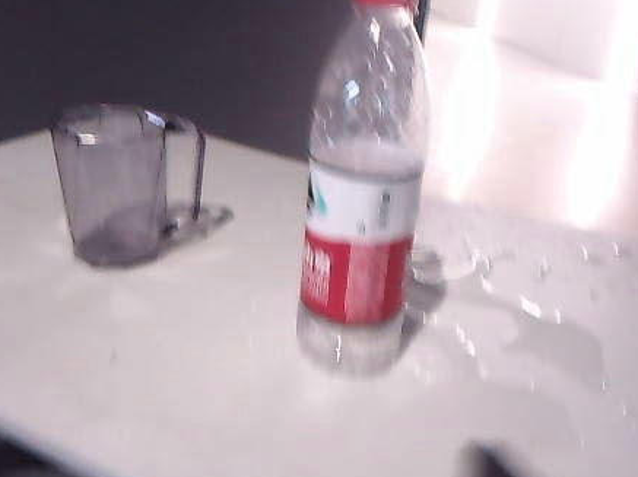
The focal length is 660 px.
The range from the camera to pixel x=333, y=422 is 0.369 metres.
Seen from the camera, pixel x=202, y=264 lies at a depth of 0.514 metres.
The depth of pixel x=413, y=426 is 0.372 metres.
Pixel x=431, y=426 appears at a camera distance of 0.374 metres.
